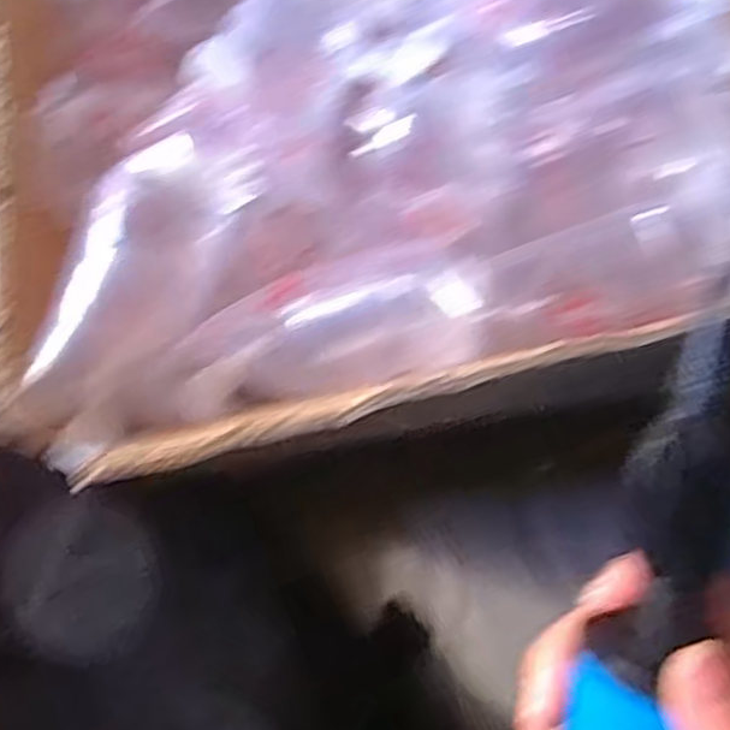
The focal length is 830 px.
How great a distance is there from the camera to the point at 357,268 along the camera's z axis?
0.383 m

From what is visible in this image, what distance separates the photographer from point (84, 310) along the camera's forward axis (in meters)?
0.331

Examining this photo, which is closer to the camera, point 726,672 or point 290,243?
point 726,672

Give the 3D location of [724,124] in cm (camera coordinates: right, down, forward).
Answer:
(16.7, -11.5, 40.2)

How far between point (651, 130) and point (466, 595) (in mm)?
318

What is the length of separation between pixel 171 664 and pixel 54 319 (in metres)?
0.218

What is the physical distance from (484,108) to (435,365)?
129mm

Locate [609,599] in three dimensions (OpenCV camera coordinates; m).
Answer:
(0.073, 0.069, 0.279)

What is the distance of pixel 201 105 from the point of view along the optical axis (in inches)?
14.77

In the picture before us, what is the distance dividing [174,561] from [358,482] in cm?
14.5

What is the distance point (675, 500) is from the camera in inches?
10.18

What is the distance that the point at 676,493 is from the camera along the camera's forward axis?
0.258 meters

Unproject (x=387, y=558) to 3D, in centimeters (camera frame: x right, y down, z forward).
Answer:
(1.1, 12.6, 58.8)

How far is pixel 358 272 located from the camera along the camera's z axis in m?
0.383

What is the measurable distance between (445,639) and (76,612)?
240 mm

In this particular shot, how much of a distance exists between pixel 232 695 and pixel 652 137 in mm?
356

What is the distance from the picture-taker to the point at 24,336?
1.054 ft

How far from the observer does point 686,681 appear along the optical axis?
253mm

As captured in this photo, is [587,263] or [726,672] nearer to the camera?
[726,672]

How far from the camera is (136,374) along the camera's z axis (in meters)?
0.368
